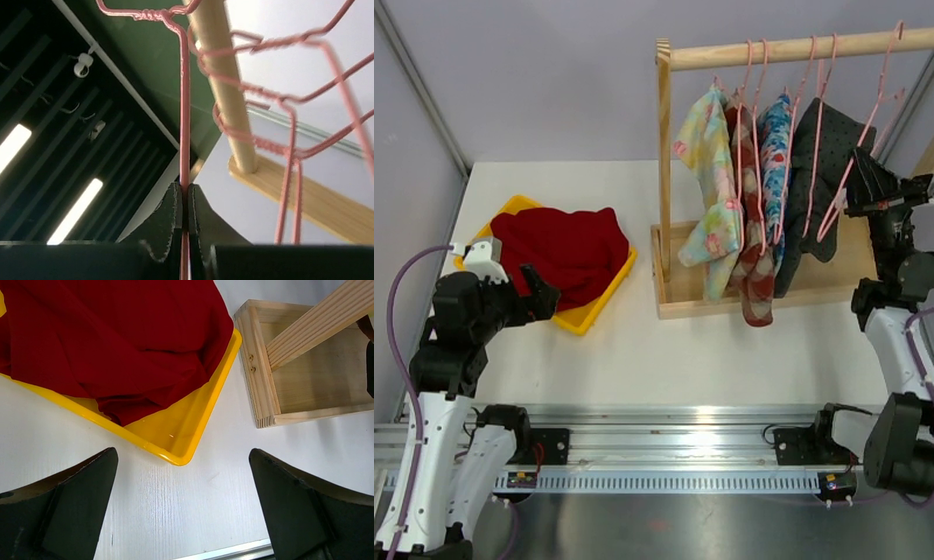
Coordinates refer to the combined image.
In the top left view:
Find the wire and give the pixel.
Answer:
(184, 101)

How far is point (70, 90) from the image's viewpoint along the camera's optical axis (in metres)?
2.063

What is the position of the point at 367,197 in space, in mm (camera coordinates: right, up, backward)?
(537, -170, -893)

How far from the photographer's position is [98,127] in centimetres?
247.9

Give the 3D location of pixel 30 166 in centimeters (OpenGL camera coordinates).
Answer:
(-108.2, -18.5, -210.9)

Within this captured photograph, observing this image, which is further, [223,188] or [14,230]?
[14,230]

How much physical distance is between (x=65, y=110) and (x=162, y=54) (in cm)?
89.3

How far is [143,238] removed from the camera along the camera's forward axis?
82 millimetres

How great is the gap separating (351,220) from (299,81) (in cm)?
56.0

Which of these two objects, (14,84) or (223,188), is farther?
(14,84)

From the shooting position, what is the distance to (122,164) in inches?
113.85

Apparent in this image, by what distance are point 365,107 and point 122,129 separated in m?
2.226

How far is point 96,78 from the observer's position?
2.224 m

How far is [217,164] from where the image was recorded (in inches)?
43.81

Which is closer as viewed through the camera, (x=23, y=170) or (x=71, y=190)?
(x=23, y=170)

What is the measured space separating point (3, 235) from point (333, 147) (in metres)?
2.170

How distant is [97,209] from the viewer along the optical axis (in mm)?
2761

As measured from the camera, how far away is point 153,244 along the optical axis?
3.04 inches
